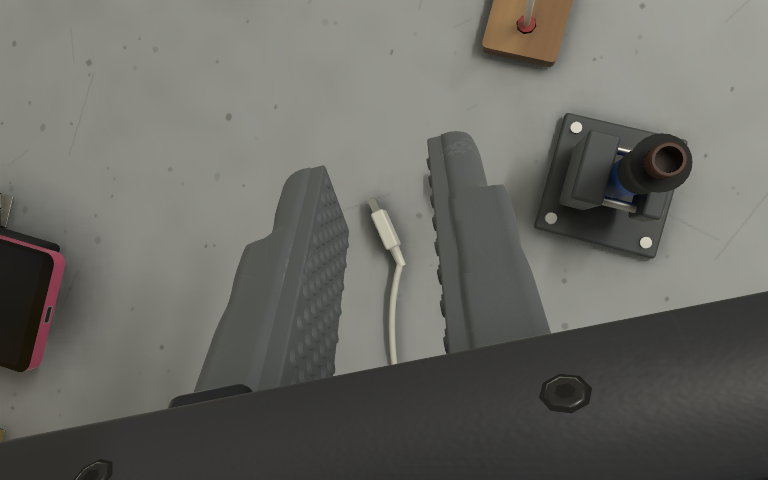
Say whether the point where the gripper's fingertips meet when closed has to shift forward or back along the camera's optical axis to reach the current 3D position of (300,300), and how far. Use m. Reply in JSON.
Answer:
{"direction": "back", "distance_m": 0.045}

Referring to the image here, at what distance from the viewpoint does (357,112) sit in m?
0.40

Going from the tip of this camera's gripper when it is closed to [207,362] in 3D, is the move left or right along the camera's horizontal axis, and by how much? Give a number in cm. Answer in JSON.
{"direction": "left", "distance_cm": 2.8}

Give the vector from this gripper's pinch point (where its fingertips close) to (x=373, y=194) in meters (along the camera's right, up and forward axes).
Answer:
(-0.007, 0.015, 0.240)

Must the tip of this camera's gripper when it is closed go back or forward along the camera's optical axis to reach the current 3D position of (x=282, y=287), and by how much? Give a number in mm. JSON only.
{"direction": "back", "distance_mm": 42}

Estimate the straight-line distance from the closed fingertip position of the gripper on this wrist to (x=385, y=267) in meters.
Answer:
0.24

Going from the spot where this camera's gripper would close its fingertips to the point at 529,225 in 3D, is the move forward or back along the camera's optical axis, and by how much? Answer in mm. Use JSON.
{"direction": "forward", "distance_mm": 225}

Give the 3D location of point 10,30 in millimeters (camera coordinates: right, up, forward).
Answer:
(-255, 143, 434)

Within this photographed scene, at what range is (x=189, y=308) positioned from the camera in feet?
1.36

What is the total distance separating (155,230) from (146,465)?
37.3 centimetres

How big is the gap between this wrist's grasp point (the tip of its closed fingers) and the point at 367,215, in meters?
0.24

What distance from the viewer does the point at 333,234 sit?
0.465 ft

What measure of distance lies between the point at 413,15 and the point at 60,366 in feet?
1.07

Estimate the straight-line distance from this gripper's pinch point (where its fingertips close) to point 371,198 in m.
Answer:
0.23

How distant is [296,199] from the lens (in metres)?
0.14

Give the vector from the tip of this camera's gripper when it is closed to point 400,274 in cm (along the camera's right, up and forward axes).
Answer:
(0.9, -3.4, 22.8)

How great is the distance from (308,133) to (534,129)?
139 mm

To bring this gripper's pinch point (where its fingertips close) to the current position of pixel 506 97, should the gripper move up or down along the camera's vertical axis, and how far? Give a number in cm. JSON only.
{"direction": "up", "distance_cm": 7.2}

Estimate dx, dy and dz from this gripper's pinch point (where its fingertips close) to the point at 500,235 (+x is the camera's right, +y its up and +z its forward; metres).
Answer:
(0.019, -0.012, -0.048)

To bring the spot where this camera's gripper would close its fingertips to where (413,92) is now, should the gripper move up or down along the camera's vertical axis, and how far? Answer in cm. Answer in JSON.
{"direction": "up", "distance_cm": 7.7}
